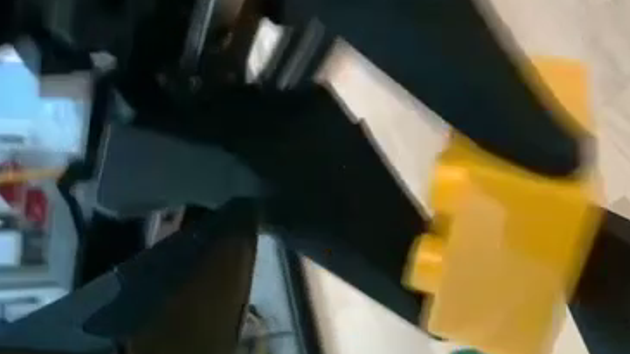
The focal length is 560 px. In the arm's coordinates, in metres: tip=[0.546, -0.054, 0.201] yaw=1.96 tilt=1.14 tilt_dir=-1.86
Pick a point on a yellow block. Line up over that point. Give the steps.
Yellow block: pixel (499, 256)
Going straight down, the gripper lands at: (415, 220)
Offset right in the picture ≈ 0.027 m
Offset up in the picture ≈ -0.008 m
Picture right, in the arm's axes = (cos(yaw), sin(yaw)) = (cos(1.96), sin(1.96)) = (-0.379, 0.925)
Picture up, in the arm's axes = (-sin(yaw), cos(yaw)) = (-0.925, -0.379)
Move = offset right × picture right + offset up × picture up = 0.027 × (-0.379, 0.925) + (-0.008) × (-0.925, -0.379) = (-0.003, 0.028) m
Goal = tip + move = (0.546, -0.054) + (-0.003, 0.028) = (0.543, -0.026) m
Length of the move = √((-0.003)² + 0.028²) = 0.028 m
Already lined up (within 0.02 m)? 0.028 ≥ 0.02, so no
